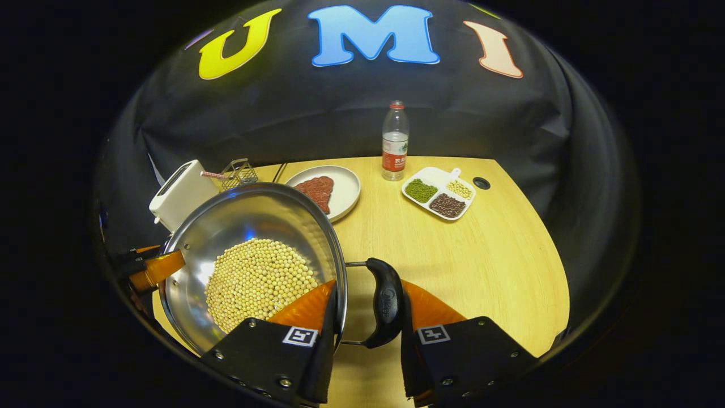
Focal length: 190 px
Measured from the camera, the surface at (412, 137) is 48.7 cm away.
The Euclidean distance from the surface at (362, 181) to the surface at (497, 237) measures 36.6 cm.
The surface at (460, 106) appears at a camera distance of 38.8 cm.
From where the picture was taken, the surface at (328, 327) is about 7.3 cm away.
The surface at (497, 237) sits 30.4 cm from the camera.
